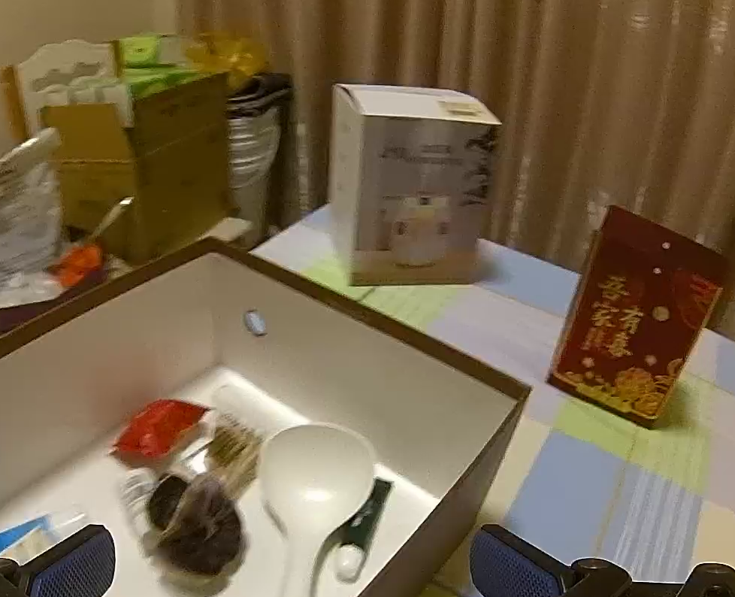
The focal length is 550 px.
### What's the distance to the surface at <86, 204> from the camera position? (in inches) Digits only.
44.4

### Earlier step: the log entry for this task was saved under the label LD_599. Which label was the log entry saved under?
The log entry was saved under LD_599.

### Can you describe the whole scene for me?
A large open box with a pale interior holds a white ladle, a red packet and several other small items. Around it is a table with a checked cloth, where a pale carton and a dark red box with gold writing stand. Behind are a curtain, a cardboard box and some cluttered household things.

### What's the camera depth reading for the red gift box at pixel <638, 318>? (in inches) Digits only.
16.3

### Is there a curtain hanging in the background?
Yes, a brownish curtain hangs behind the table.

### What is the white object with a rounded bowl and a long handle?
A white ladle or large spoon.

